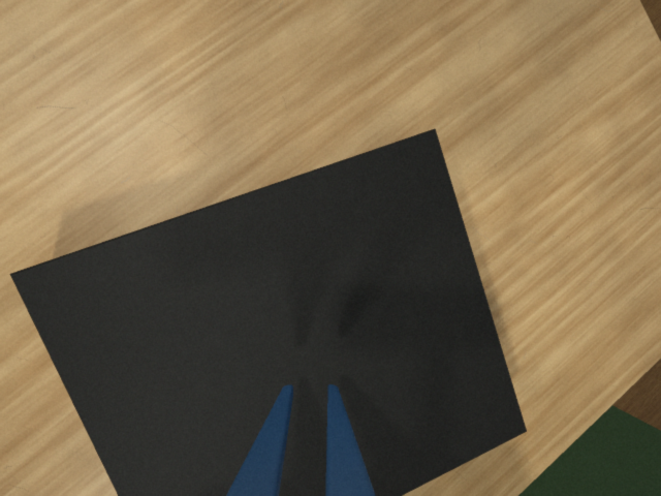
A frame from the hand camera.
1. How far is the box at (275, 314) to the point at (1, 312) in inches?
4.7
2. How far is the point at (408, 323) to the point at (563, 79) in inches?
6.4
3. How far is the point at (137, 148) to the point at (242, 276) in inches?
3.0
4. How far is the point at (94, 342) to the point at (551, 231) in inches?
9.0
